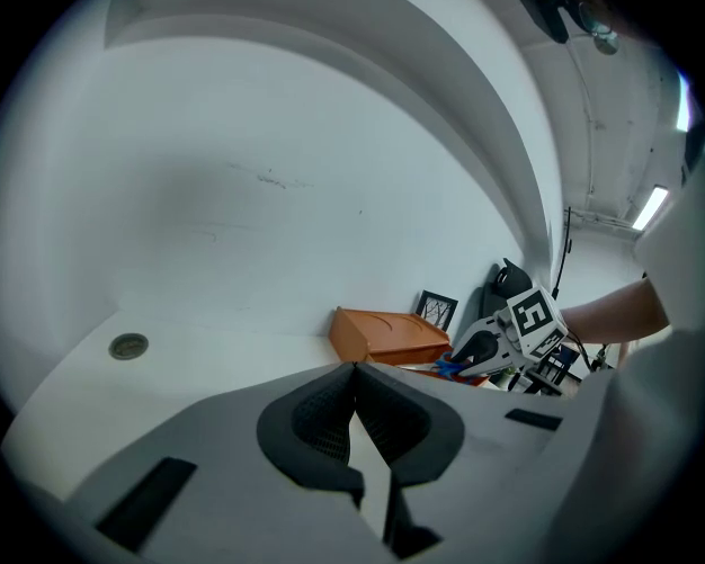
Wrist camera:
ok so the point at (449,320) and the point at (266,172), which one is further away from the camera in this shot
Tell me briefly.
The point at (449,320) lies farther out.

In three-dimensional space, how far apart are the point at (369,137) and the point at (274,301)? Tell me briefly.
approx 36.9 cm

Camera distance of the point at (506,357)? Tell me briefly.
Roughly 20.4 cm.

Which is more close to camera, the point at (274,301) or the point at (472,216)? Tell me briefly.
Pretty sure it's the point at (274,301).

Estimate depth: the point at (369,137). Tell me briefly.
Its depth is about 27.4 cm.

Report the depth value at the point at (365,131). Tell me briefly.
Roughly 26.5 cm from the viewpoint.

